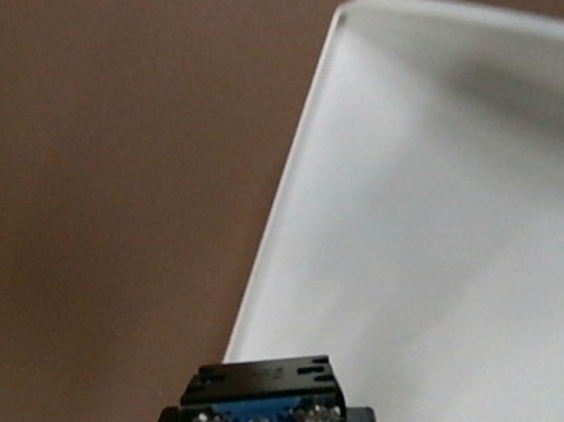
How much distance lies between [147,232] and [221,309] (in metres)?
0.050

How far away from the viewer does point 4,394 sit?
0.296m

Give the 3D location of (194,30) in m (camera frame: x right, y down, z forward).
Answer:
(-0.039, -0.081, 0.288)

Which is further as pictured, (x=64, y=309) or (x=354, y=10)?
(x=64, y=309)

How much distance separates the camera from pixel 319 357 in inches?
6.26

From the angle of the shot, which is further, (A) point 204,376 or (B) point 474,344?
(B) point 474,344

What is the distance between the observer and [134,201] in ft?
0.962

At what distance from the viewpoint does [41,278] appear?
29.3cm

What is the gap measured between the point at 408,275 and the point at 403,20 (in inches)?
3.41

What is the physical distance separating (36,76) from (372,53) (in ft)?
0.515

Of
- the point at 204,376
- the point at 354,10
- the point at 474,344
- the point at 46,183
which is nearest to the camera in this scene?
the point at 204,376

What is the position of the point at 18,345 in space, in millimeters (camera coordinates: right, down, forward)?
(-120, 62, 295)

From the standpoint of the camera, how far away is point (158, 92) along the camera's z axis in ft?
0.950

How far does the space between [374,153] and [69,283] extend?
158 millimetres

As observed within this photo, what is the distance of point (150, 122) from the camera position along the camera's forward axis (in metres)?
0.291

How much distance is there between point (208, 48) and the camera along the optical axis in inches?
11.37

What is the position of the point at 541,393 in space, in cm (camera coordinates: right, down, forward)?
(9.5, 6.7, 22.9)

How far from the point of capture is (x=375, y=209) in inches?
8.68

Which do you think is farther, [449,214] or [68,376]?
[68,376]

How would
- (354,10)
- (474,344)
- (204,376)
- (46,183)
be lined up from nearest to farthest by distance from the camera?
1. (204,376)
2. (354,10)
3. (474,344)
4. (46,183)

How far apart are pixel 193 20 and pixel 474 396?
19.8cm

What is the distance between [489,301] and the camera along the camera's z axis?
0.740ft
